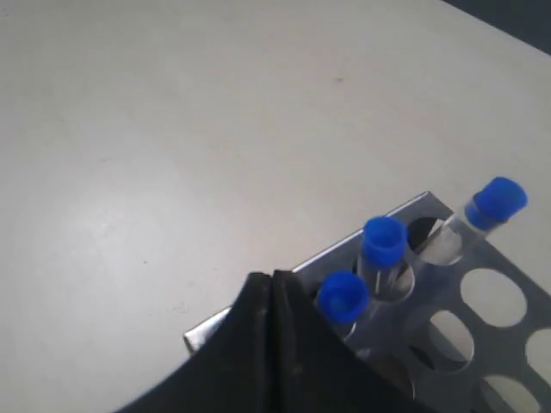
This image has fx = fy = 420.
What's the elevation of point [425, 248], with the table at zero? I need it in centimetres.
About 8.3 cm.
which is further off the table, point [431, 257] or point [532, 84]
Point [431, 257].
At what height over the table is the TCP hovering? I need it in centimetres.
About 10.5 cm.
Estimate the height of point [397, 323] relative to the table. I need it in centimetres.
About 8.4 cm.
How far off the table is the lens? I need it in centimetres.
About 21.5 cm.
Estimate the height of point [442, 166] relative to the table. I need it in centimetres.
About 0.0 cm.
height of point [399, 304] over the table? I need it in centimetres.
About 8.4 cm.
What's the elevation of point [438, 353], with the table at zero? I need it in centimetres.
About 8.2 cm.
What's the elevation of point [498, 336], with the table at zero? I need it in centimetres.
About 8.4 cm.
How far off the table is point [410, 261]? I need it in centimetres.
About 8.5 cm.
